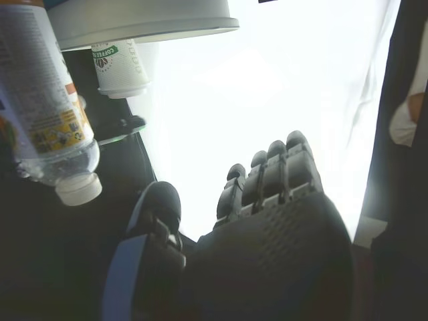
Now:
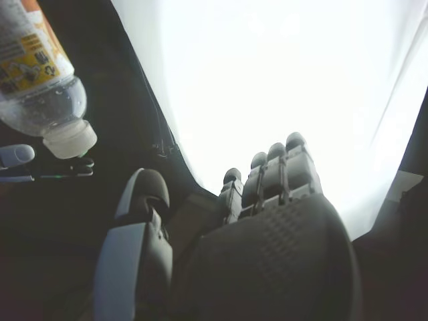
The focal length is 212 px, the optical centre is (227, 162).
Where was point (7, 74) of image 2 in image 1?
[45, 138]
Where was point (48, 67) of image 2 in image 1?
[77, 134]
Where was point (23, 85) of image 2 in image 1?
[56, 146]
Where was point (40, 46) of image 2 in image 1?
[74, 118]
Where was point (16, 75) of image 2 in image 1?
[52, 139]
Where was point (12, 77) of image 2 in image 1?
[49, 141]
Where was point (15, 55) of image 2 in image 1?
[55, 125]
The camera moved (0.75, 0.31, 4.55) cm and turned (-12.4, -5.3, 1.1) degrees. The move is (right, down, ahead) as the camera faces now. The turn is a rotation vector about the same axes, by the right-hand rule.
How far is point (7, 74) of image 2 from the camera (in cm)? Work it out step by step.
In image 1: (45, 138)
Lens distortion: too large to triangulate
Depth by eye ≈ 12.8 cm
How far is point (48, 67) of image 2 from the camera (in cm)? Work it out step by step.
In image 1: (77, 134)
Lens distortion: too large to triangulate
Depth by eye ≈ 14.2 cm
